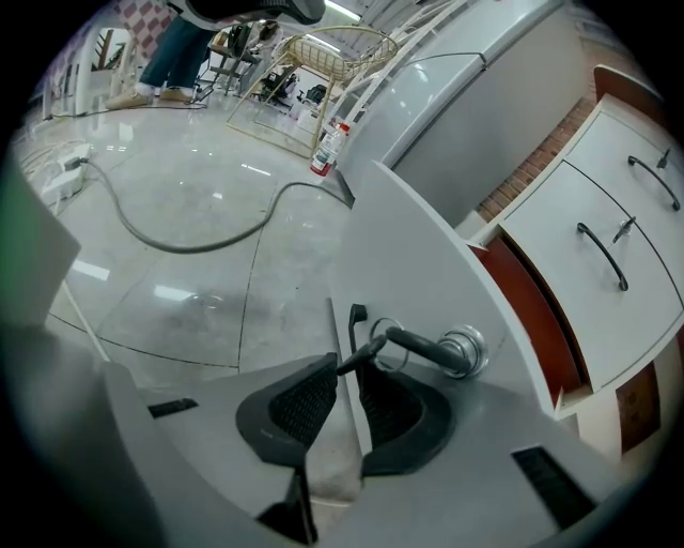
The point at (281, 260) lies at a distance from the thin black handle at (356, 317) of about 6.7 inches.
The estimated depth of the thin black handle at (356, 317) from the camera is 5.5 inches.
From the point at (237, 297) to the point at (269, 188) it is 11.9 inches.
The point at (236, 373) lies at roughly 5.2 inches from the camera.
